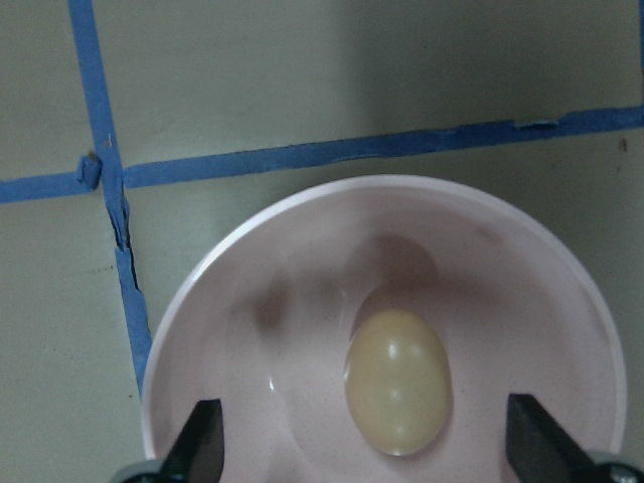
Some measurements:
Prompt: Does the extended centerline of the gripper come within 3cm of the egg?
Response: Yes.

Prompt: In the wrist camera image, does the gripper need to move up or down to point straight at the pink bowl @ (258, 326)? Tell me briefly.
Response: Direction: up.

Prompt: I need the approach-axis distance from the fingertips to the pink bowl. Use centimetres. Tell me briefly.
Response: About 3.9cm along the axis.

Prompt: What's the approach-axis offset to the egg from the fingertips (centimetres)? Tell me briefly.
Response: Roughly 1.6cm ahead of the tips.

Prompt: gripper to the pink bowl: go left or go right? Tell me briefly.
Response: Left, as far as I can tell.

